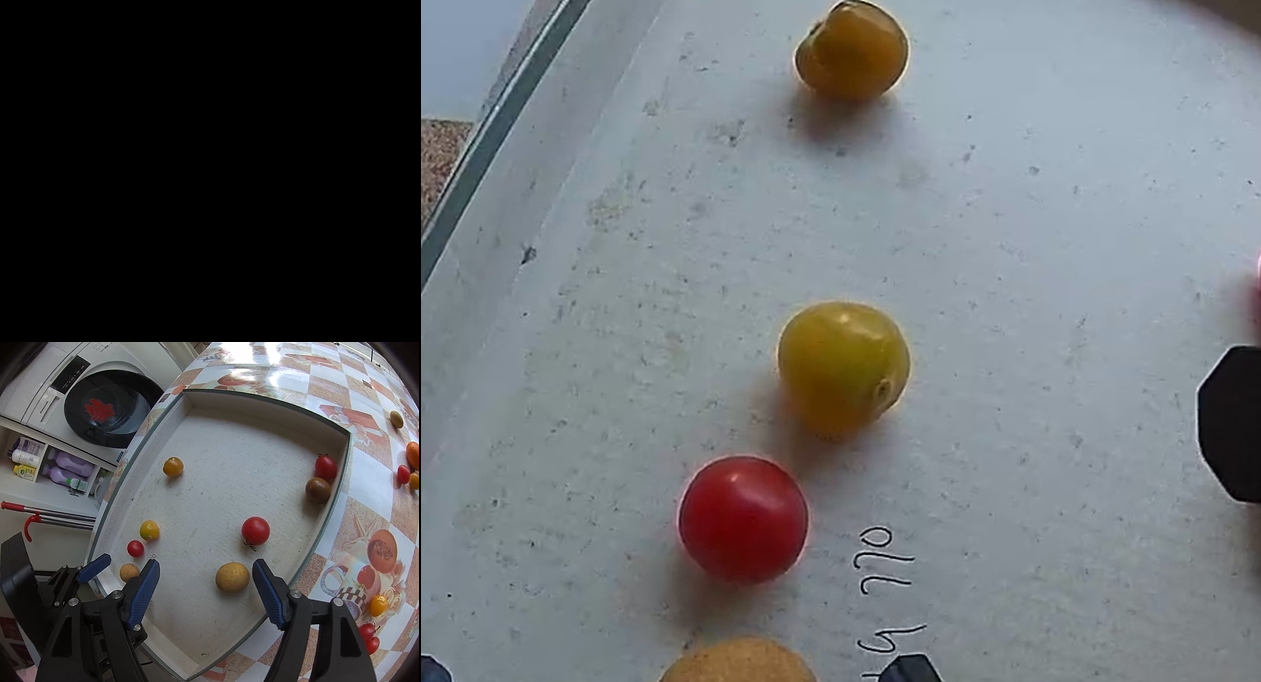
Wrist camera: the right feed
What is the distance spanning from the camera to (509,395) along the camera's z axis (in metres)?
0.138

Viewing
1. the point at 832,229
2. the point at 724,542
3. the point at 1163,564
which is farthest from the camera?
the point at 832,229

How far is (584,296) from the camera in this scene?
5.80 inches

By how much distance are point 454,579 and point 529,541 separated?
0.63 inches

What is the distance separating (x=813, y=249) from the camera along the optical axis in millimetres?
155

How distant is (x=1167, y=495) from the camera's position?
0.142m

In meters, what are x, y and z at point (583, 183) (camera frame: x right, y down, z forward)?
(-0.054, -0.035, 0.159)

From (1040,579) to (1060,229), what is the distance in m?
0.073

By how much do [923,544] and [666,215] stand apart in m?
0.082

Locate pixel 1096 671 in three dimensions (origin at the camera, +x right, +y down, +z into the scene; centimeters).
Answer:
(4.8, 5.6, 12.7)

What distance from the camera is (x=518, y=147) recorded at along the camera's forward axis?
136 mm

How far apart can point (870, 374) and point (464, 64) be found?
0.133m

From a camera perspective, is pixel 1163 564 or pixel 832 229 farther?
pixel 832 229

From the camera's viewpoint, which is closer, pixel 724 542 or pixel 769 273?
pixel 724 542

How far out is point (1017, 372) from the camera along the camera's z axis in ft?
0.486

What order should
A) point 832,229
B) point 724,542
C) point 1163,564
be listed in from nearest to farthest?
point 724,542
point 1163,564
point 832,229

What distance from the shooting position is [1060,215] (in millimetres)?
165

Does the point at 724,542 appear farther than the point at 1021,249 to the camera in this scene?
No

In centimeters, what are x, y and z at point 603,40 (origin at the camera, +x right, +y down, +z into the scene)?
(-4.8, -6.7, 15.7)

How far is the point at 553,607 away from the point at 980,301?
0.098m

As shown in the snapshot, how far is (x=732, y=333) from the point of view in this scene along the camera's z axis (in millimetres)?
146

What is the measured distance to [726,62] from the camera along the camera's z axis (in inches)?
6.92

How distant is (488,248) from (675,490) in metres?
0.057
